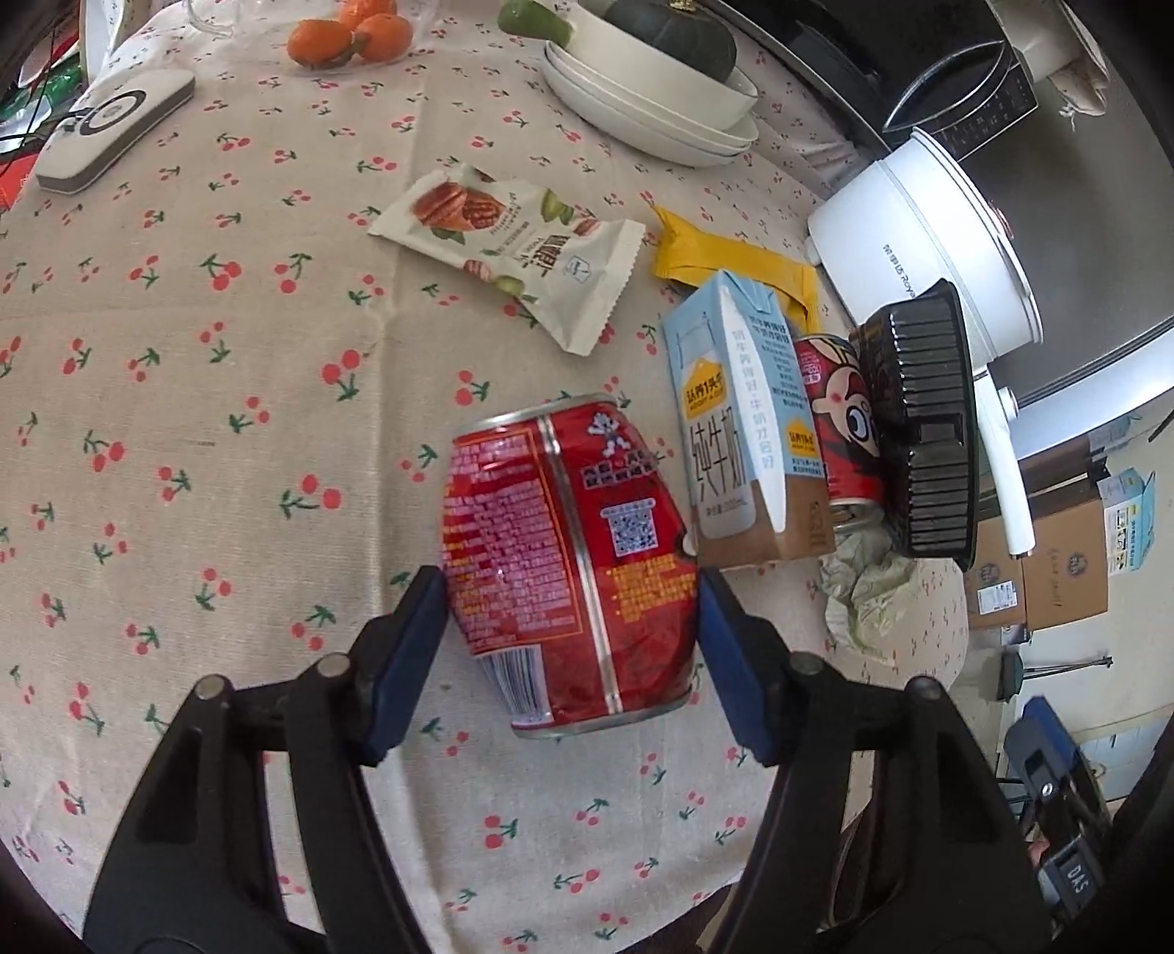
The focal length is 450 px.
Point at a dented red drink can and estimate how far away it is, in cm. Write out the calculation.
Pixel: (572, 577)
Opposite edges: (449, 598), (684, 538)
Apparent span = sqrt((684 - 449)**2 + (598 - 538)**2) = 243 px
Physical span ~ 5.9 cm
Depth = focal length * physical span / apparent span = 450 * 5.9 / 243 = 10.9 cm
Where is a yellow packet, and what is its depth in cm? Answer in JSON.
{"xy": [690, 256], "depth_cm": 21.2}
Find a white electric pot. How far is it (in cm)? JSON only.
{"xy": [910, 223], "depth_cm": 24.3}
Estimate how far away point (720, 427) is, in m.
0.169
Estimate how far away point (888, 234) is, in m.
0.263
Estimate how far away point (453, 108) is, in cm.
19.2
